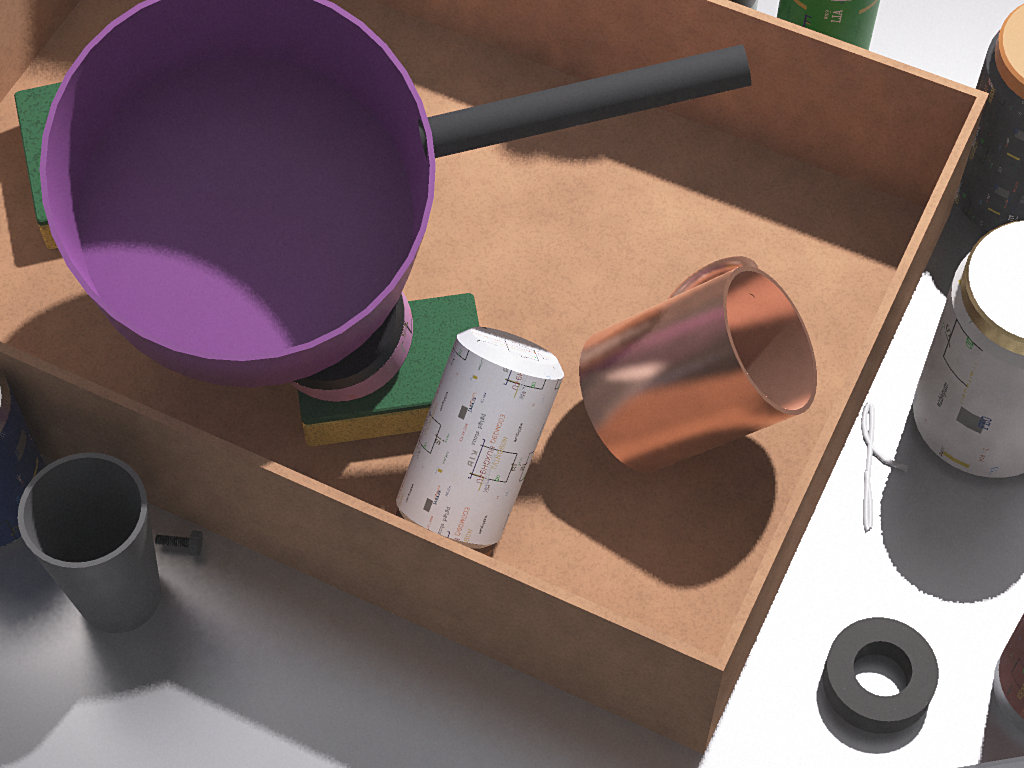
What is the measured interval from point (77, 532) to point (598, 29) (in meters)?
0.458

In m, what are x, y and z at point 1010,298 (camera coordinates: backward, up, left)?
(-1.034, 0.045, -0.264)

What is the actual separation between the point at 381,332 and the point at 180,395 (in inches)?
5.86

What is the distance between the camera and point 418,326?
1.160m

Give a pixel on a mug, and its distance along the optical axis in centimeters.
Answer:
(693,368), 105.5 centimeters

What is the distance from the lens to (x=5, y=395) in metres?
1.054

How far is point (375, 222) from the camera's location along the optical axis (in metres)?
1.109

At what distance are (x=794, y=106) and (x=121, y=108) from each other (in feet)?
1.361

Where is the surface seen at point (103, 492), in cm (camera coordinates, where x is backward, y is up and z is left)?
(-106.1, -5.9, 22.2)

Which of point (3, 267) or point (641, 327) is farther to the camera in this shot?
point (3, 267)

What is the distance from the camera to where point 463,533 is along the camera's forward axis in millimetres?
1065

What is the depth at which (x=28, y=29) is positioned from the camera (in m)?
1.286

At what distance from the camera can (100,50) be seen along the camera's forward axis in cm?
100.7

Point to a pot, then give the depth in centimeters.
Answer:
(274, 175), 110.8 centimeters

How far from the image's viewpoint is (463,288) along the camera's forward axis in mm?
1213

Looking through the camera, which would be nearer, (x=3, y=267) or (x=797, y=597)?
(x=797, y=597)

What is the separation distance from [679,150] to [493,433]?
0.998 feet

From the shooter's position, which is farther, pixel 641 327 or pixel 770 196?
pixel 770 196

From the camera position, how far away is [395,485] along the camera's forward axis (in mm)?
1143
